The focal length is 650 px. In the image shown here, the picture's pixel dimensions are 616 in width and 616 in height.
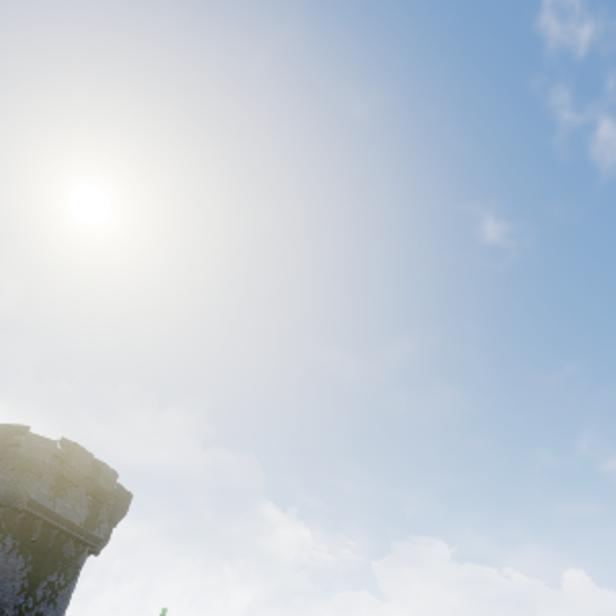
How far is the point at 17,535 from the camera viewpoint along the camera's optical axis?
32.3m

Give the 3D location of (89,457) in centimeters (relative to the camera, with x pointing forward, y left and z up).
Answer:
(3571, 1122, -825)

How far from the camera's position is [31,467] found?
33.0m

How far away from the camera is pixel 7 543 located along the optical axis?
31763 millimetres

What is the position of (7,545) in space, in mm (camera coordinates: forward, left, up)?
(31745, 13887, -11490)

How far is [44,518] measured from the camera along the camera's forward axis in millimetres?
33190

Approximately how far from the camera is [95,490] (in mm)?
35915

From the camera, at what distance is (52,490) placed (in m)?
33.8

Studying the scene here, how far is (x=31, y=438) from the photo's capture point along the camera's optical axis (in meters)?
33.6

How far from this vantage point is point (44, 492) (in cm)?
3337

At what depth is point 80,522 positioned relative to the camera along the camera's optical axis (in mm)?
35165

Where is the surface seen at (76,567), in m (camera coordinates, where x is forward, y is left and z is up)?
(35.23, 12.12, -14.17)
